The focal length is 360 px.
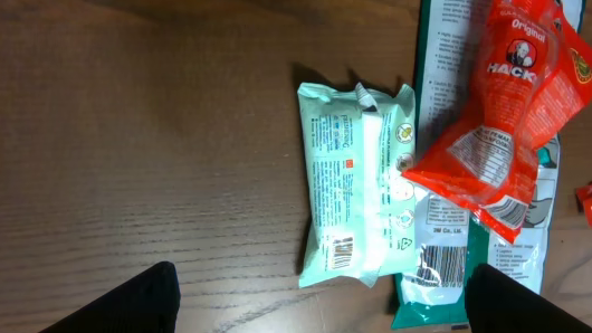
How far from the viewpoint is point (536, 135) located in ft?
0.748

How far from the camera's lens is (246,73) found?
0.226 metres

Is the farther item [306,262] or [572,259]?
[572,259]

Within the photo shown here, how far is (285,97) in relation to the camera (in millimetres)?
234

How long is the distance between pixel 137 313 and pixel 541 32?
246mm

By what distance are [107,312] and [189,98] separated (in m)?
0.167

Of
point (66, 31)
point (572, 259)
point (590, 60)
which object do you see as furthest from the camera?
point (572, 259)

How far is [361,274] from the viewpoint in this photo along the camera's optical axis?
0.244m

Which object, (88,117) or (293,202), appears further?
(293,202)

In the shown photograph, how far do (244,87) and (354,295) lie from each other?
166 mm

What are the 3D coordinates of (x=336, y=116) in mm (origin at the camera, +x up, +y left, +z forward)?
(30, -25, 216)

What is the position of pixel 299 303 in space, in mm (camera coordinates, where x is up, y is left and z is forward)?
(-95, -3, 256)

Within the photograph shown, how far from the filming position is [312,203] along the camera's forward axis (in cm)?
22.5

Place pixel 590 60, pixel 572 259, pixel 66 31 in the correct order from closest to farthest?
pixel 66 31
pixel 590 60
pixel 572 259

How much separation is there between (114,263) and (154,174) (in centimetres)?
5.8

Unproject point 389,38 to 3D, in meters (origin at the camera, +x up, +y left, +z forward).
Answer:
(0.088, -0.064, 0.243)

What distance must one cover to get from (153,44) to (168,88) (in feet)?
0.086

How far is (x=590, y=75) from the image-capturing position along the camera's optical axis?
224 millimetres

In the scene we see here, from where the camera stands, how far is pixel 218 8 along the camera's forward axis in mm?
217

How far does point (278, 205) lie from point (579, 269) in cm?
28.7

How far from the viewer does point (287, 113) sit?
235 mm

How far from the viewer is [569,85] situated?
0.216m
